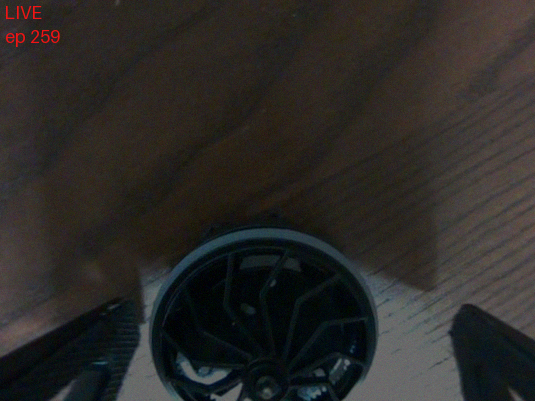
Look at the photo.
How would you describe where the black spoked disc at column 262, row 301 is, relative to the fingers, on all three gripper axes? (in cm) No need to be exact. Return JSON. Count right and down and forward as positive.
{"right_cm": -1, "down_cm": -2, "forward_cm": -1}

